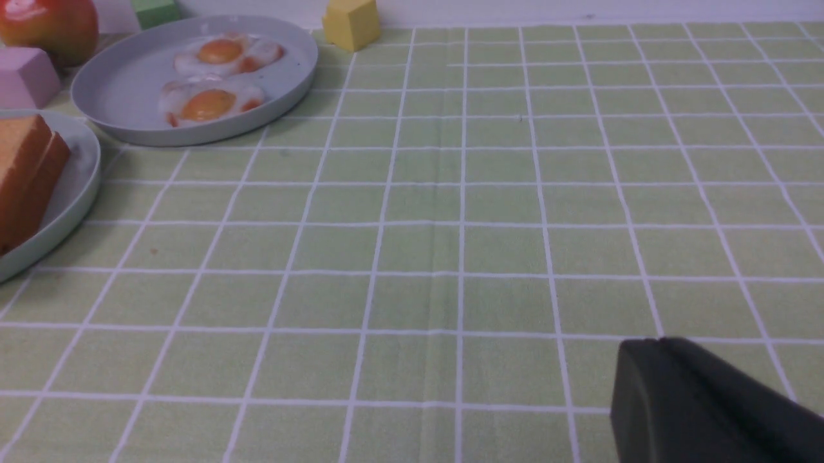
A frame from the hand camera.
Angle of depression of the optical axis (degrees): 43
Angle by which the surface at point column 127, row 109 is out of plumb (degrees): 89
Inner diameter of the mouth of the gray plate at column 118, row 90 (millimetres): 179
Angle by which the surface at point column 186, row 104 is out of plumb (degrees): 81
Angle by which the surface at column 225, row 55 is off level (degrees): 10
